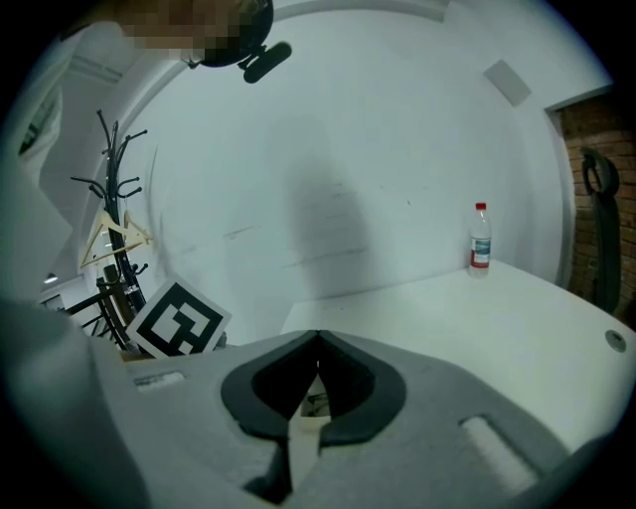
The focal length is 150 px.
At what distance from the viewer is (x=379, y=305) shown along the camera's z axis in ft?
1.28

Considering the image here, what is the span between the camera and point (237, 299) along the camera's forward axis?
1.793ft

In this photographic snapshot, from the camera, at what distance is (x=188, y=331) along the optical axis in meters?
0.09

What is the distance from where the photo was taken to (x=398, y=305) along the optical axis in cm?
36.3

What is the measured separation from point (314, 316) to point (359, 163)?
471mm

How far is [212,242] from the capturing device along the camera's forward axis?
508mm

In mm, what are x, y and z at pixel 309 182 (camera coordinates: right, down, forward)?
(-30, -214, 430)

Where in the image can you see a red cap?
[481,206]

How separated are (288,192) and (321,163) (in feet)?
0.44

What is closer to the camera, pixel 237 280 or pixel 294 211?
pixel 294 211

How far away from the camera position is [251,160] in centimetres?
42.9

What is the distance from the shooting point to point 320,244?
1.526 feet

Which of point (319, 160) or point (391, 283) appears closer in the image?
point (319, 160)

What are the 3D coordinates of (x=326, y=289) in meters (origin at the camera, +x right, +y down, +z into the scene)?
(0.024, 0.123, 0.491)

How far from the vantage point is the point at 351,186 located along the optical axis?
1.377 feet

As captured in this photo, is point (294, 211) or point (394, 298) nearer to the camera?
point (394, 298)

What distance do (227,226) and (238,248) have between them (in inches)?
3.54

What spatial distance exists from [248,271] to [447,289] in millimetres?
650
